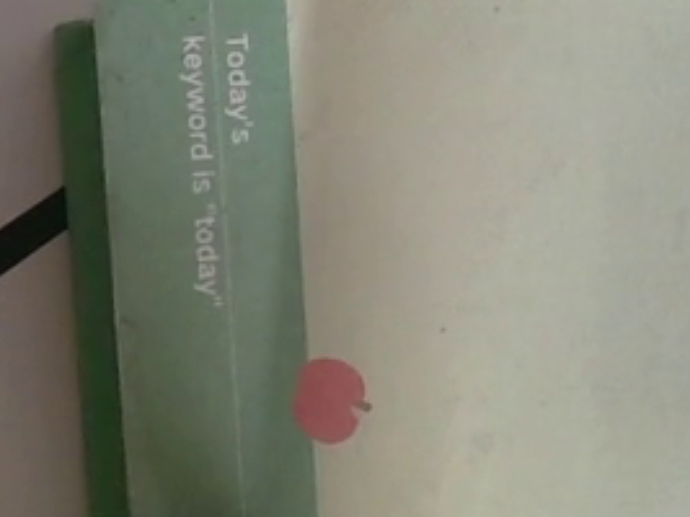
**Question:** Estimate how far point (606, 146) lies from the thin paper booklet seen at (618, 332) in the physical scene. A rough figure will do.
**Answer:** about 2 cm

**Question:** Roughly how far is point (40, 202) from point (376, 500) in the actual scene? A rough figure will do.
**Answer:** about 4 cm

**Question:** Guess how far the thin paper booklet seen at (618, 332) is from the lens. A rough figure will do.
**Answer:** about 10 cm

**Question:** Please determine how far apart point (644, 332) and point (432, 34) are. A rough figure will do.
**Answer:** about 4 cm

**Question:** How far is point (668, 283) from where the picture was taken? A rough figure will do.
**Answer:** about 10 cm

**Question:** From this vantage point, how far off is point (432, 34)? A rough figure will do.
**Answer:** about 9 cm

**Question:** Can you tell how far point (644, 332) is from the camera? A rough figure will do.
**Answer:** about 10 cm

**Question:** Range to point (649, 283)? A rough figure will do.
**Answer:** about 10 cm

